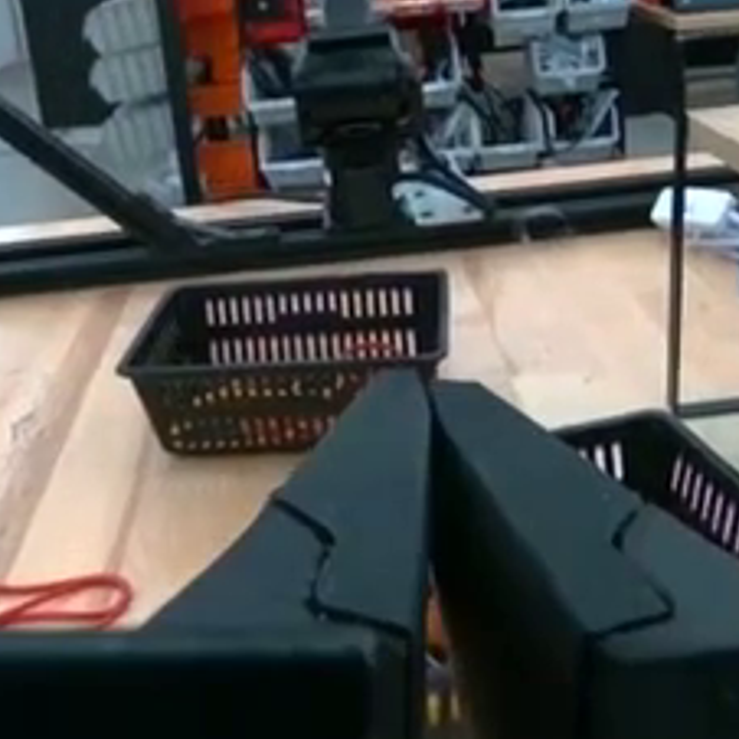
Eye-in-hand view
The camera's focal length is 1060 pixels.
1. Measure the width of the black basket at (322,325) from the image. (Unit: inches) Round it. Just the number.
6
